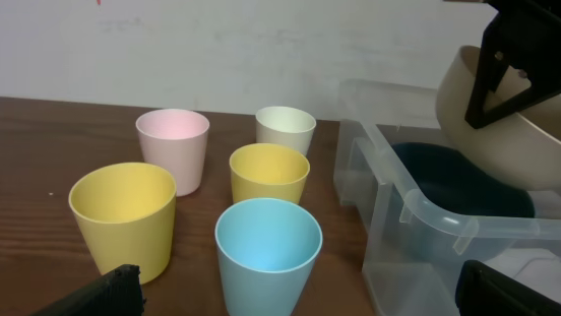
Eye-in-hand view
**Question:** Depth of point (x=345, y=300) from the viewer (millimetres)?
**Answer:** 290 mm

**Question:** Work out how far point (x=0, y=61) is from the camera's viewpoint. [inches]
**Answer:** 21.0 in

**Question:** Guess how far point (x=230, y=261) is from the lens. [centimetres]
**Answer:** 20.8 cm

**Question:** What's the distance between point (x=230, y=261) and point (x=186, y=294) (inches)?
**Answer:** 3.9 in

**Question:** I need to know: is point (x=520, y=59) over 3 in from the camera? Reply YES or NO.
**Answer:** YES

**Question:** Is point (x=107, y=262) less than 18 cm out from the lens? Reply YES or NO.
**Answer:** NO

